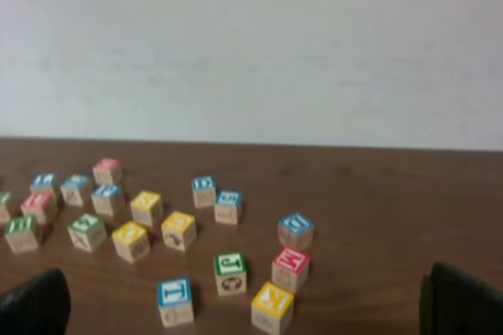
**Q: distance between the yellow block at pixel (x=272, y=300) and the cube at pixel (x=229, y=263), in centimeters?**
6.2 cm

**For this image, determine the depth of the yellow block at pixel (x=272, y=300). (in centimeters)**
32.4 cm

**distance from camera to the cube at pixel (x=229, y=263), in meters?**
0.363 m

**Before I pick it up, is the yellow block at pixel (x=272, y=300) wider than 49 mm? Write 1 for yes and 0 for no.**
0

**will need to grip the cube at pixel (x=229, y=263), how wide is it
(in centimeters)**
3.0 cm

